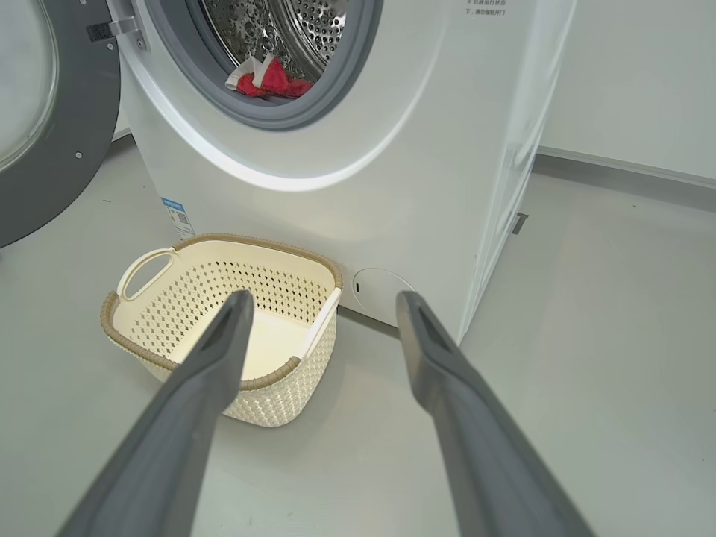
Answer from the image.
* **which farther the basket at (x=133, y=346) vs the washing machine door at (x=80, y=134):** washing machine door
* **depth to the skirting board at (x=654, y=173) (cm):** 82.9
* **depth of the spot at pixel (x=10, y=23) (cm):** 35.9
